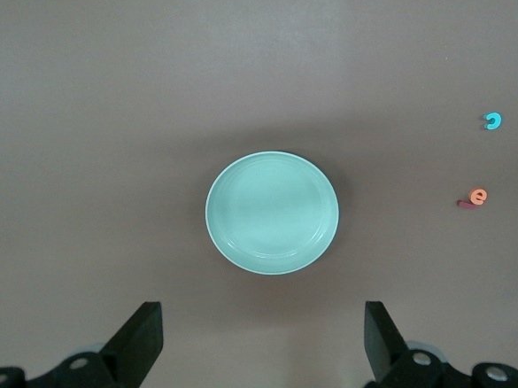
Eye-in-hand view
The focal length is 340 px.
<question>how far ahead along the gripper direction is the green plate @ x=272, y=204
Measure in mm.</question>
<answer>361 millimetres</answer>
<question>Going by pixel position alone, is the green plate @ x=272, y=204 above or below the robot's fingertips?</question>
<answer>above</answer>
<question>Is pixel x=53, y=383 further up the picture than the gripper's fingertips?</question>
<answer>no</answer>
